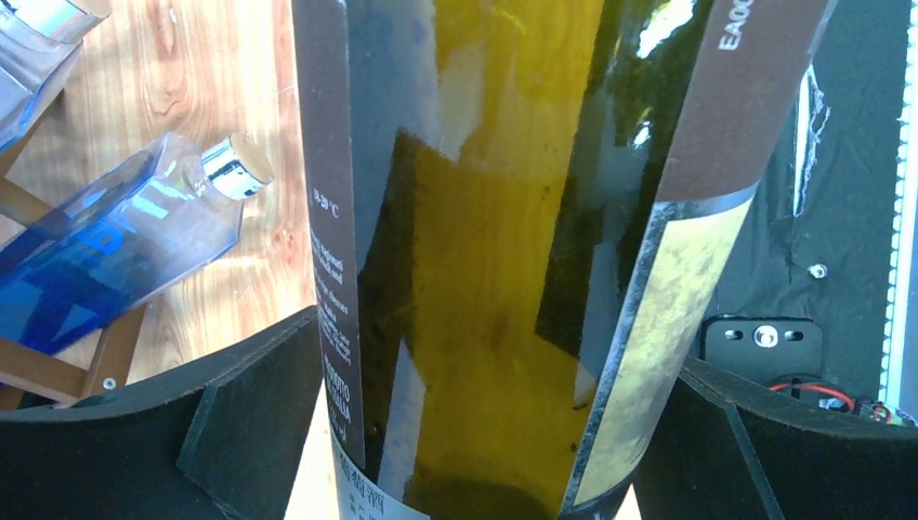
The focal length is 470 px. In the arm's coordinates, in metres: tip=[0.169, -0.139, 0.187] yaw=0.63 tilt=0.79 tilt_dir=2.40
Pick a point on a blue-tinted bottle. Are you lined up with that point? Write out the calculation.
Blue-tinted bottle: at (147, 224)
Going straight down, the gripper lands at: (465, 323)
Error right in the picture ~ -0.200 m
Error up in the picture ~ 0.027 m
Picture right, in the arm's axes = (cos(yaw), sin(yaw)) = (cos(0.63), sin(0.63)) = (0.808, 0.589)
Picture up, in the arm's axes = (-sin(yaw), cos(yaw)) = (-0.589, 0.808)
Move = error right * picture right + error up * picture up = -0.200 * (0.808, 0.589) + 0.027 * (-0.589, 0.808) = (-0.178, -0.096) m
Goal = tip + move = (0.169, -0.139) + (-0.178, -0.096) = (-0.009, -0.235) m
Distance to move = sqrt((-0.178)**2 + (-0.096)**2) = 0.202 m
Lined up (within 0.02 m)? 0.202 >= 0.02, so no
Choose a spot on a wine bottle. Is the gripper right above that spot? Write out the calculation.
Wine bottle: at (540, 134)
Going straight down, the gripper lands at: (465, 323)
Error right in the picture ~ 0.027 m
Error up in the picture ~ 0.044 m
Picture right, in the arm's axes = (cos(yaw), sin(yaw)) = (cos(0.63), sin(0.63)) = (0.808, 0.589)
Picture up, in the arm's axes = (-sin(yaw), cos(yaw)) = (-0.589, 0.808)
Move = error right * picture right + error up * picture up = 0.027 * (0.808, 0.589) + 0.044 * (-0.589, 0.808) = (-0.004, 0.051) m
Goal = tip + move = (0.169, -0.139) + (-0.004, 0.051) = (0.165, -0.088) m
Distance to move = sqrt((-0.004)**2 + 0.051**2) = 0.051 m
Lined up (within 0.02 m)? 0.051 >= 0.02, so no
